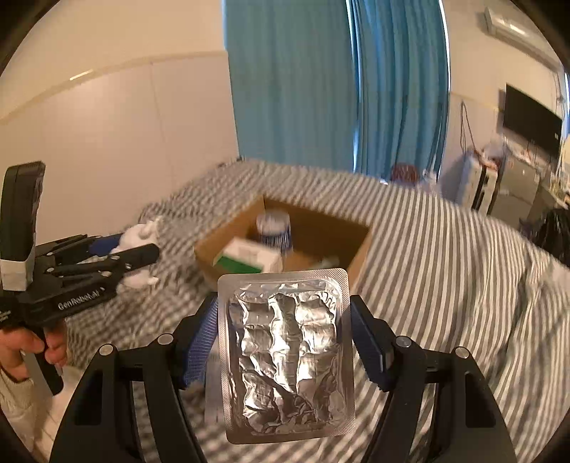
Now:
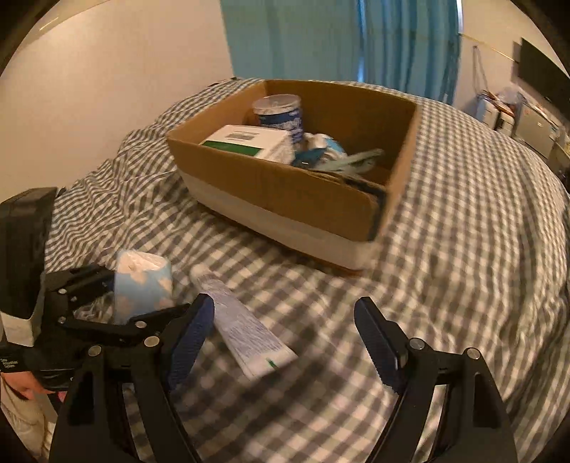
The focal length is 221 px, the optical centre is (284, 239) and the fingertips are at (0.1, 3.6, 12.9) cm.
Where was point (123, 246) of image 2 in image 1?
[156, 316]
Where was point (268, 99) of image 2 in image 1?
[266, 213]
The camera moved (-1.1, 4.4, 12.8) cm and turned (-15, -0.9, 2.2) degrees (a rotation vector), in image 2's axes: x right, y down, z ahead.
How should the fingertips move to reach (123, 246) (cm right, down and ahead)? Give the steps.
Same point in image 1: (156, 316)
Lens distortion: too large to triangulate
Estimated depth ≈ 23.9 cm
Right of the camera ≈ -21.7 cm
Down from the camera ≈ 0.9 cm
From the fingertips = (right, down, depth) − fingertips = (-21.7, 0.9, 23.9) − (0.1, 3.6, 12.9) = (-21.8, -2.7, 11.0) cm
Would closing now pinch that exact spot? no
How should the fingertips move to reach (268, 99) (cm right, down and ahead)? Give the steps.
Same point in image 1: (266, 213)
Lens distortion: too large to triangulate
Estimated depth ≈ 25.4 cm
Right of the camera ≈ -2.2 cm
Down from the camera ≈ -18.9 cm
From the fingertips = (right, down, depth) − fingertips = (-2.2, -18.9, 25.4) − (0.1, 3.6, 12.9) = (-2.3, -22.5, 12.5) cm
Would closing now pinch that exact spot? no
